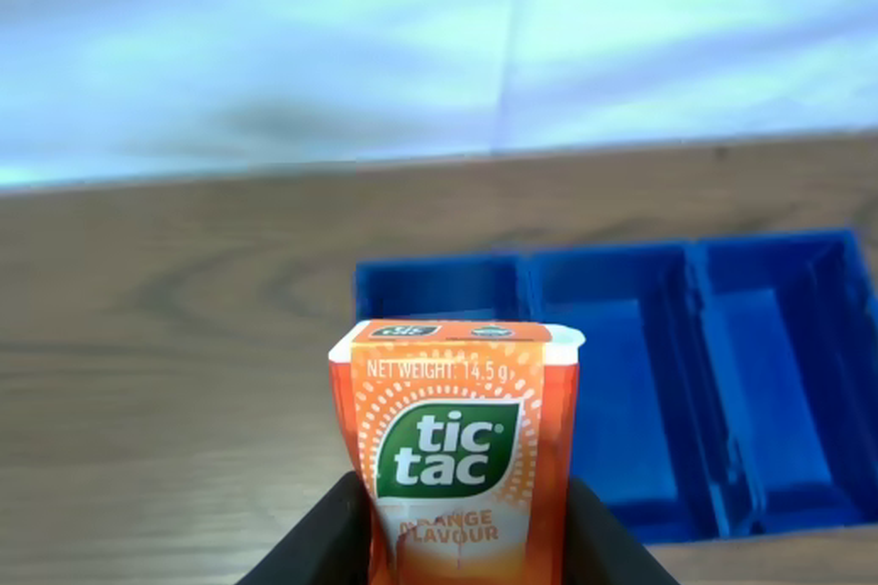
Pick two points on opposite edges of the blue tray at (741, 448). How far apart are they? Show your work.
Physical size ≈ 17.0 cm
Edge pixels: (639, 245), (660, 541)
Size in the image = √((660 − 639)² + (541 − 245)²) = 297 px
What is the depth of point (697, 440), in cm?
31.9
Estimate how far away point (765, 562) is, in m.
0.336
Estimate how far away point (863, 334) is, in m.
0.314
